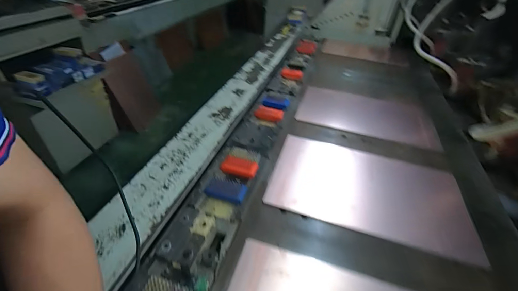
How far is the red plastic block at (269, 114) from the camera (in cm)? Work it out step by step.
Endpoints: (255, 111), (282, 117)
Real span ≈ 12.7 cm
Apparent span = √((282 - 255)² + (117 - 111)²) = 28 px
Focal length ≈ 250 px
Distance from the camera = focal length × real span / apparent span = 250 × 12.7 / 28 = 113.4 cm
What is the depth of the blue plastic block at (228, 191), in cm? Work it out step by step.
Endpoints: (207, 184), (245, 195)
Real span ≈ 11.8 cm
Apparent span = √((245 - 207)² + (195 - 184)²) = 40 px
Distance from the camera = focal length × real span / apparent span = 250 × 11.8 / 40 = 73.8 cm
